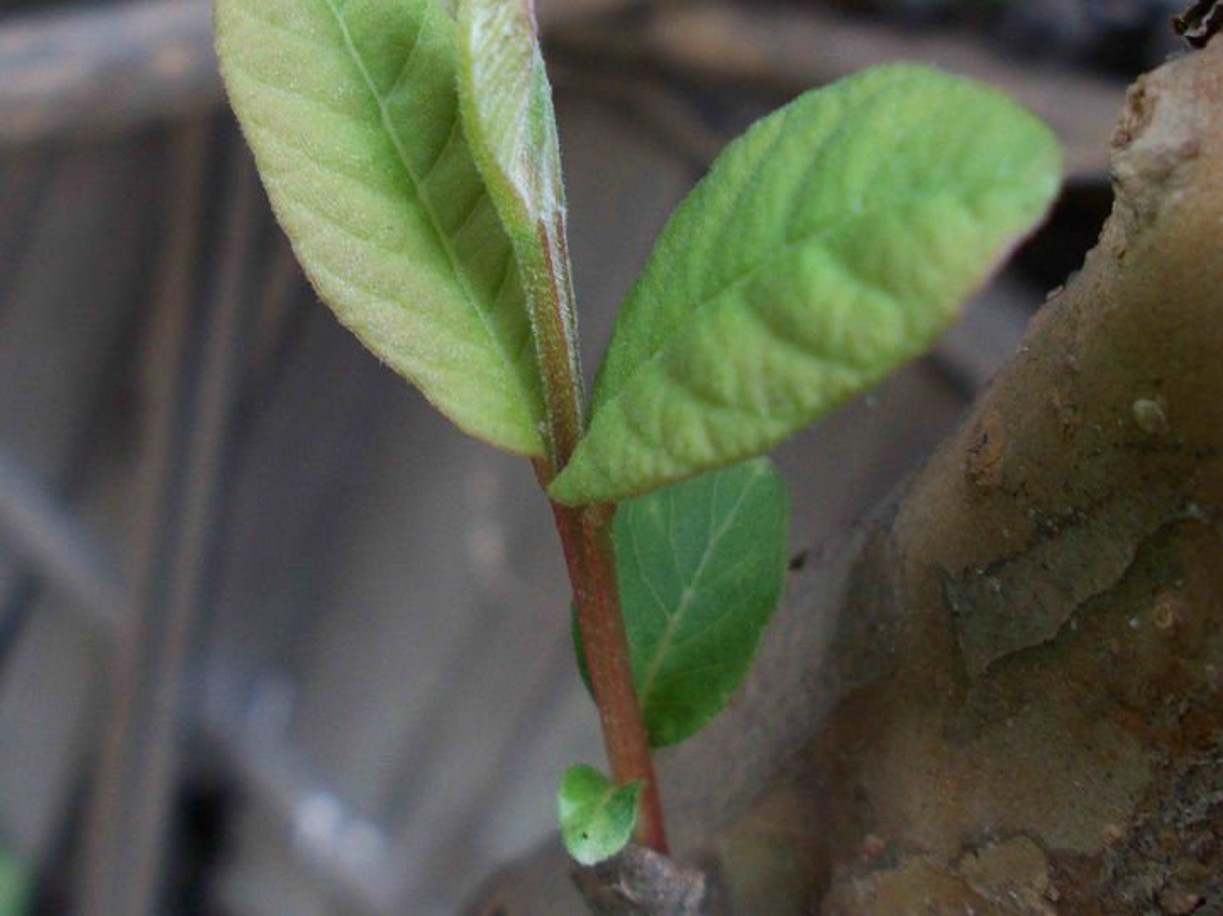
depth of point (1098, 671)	106 mm
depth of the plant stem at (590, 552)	113 mm
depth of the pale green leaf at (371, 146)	109 mm
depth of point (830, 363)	90 mm
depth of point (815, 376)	90 mm
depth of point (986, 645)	112 mm
